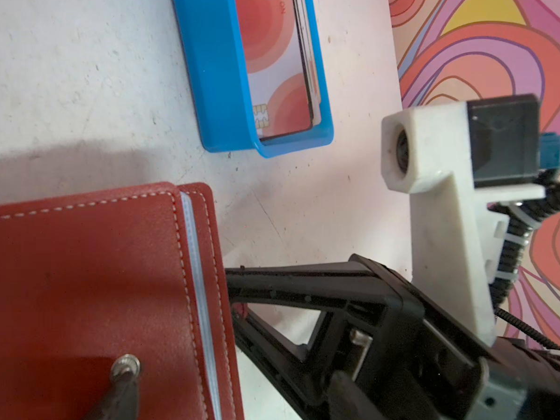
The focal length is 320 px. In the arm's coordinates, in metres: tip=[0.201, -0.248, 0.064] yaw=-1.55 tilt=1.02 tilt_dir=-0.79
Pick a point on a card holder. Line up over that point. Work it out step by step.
Card holder: pixel (73, 317)
Where the gripper would land: (199, 385)
Gap right in the image: about -0.036 m
Gap up in the image: about 0.023 m
Image right, in the arm's axes = (cos(yaw), sin(yaw)) = (cos(-1.55), sin(-1.55)) = (0.021, -1.000)
Image up, in the arm's axes = (-sin(yaw), cos(yaw)) = (1.000, 0.021)
Move = gap right * image right + gap up * image up = -0.036 * (0.021, -1.000) + 0.023 * (1.000, 0.021) = (0.022, 0.036) m
Goal = tip + move = (0.201, -0.248) + (0.022, 0.036) = (0.223, -0.212) m
Distance to move = sqrt(0.022^2 + 0.036^2) = 0.042 m
Lined up before the move (within 0.02 m)? 0.042 >= 0.02, so no
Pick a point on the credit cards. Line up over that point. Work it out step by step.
Credit cards: pixel (272, 33)
Where the gripper would land: (199, 385)
Gap right in the image: about 0.048 m
Gap up in the image: about 0.146 m
Image right, in the arm's axes = (cos(yaw), sin(yaw)) = (cos(-1.55), sin(-1.55)) = (0.021, -1.000)
Image up, in the arm's axes = (-sin(yaw), cos(yaw)) = (1.000, 0.021)
Move = gap right * image right + gap up * image up = 0.048 * (0.021, -1.000) + 0.146 * (1.000, 0.021) = (0.147, -0.045) m
Goal = tip + move = (0.201, -0.248) + (0.147, -0.045) = (0.348, -0.293) m
Distance to move = sqrt(0.147^2 + (-0.045)^2) = 0.154 m
Lined up before the move (within 0.02 m)? 0.154 >= 0.02, so no
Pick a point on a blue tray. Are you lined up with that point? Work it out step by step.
Blue tray: pixel (205, 58)
Where the gripper would land: (199, 385)
Gap right in the image: about 0.020 m
Gap up in the image: about 0.128 m
Image right, in the arm's axes = (cos(yaw), sin(yaw)) = (cos(-1.55), sin(-1.55)) = (0.021, -1.000)
Image up, in the arm's axes = (-sin(yaw), cos(yaw)) = (1.000, 0.021)
Move = gap right * image right + gap up * image up = 0.020 * (0.021, -1.000) + 0.128 * (1.000, 0.021) = (0.128, -0.017) m
Goal = tip + move = (0.201, -0.248) + (0.128, -0.017) = (0.329, -0.265) m
Distance to move = sqrt(0.128^2 + (-0.017)^2) = 0.129 m
Lined up (within 0.02 m)? 0.129 >= 0.02, so no
